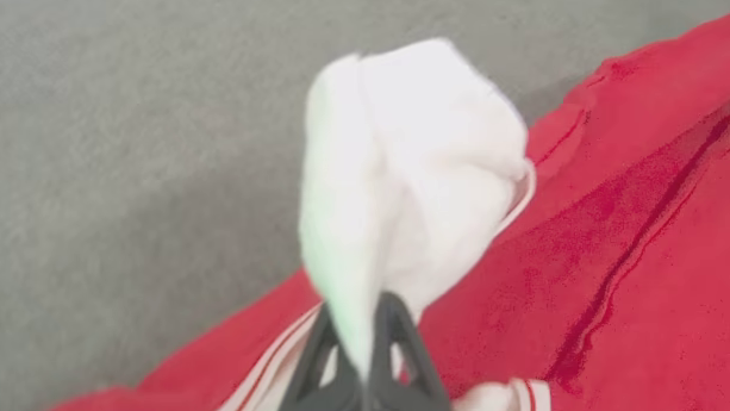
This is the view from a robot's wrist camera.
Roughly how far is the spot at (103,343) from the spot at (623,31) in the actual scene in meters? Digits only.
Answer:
0.360
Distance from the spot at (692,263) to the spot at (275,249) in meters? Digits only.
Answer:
0.204
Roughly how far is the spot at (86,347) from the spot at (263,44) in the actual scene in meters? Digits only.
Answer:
0.166
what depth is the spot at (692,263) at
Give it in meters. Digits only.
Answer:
0.283
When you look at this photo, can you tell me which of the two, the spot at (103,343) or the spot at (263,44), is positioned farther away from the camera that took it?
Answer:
spot at (263,44)
